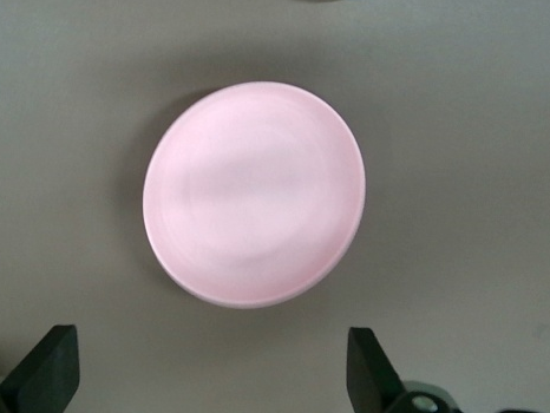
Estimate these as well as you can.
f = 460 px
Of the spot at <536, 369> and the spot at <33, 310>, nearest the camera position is the spot at <33, 310>.
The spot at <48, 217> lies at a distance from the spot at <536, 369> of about 61 cm.
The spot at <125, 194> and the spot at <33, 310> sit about 13 cm from each other.
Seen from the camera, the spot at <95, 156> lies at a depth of 37 cm.
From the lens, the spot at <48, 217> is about 37 cm away.
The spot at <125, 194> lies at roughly 38 cm from the camera.
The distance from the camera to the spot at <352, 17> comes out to 40 cm.
